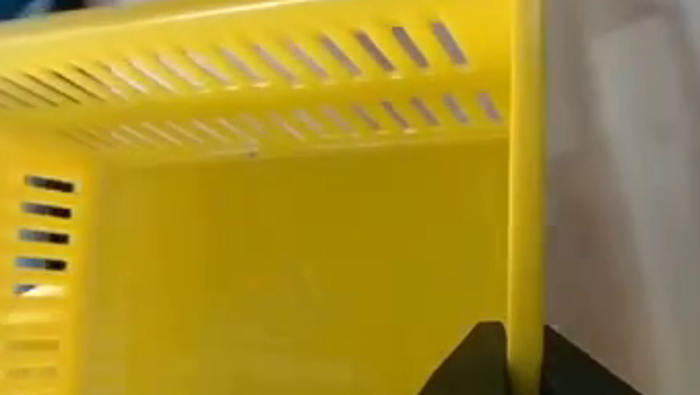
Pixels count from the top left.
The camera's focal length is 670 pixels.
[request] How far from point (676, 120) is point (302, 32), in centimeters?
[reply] 19.2
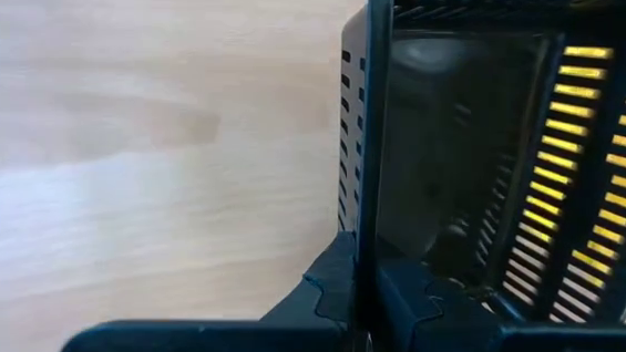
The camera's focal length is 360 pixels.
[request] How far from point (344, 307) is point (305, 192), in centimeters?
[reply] 11.5
